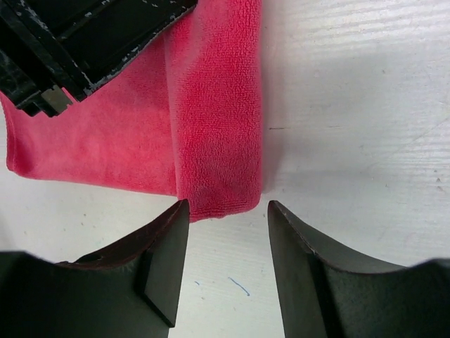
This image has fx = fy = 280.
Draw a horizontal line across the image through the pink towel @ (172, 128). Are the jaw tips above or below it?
below
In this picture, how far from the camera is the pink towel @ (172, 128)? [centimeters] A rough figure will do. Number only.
17
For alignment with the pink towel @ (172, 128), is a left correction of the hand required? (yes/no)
yes
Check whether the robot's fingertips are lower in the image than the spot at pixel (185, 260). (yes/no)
no
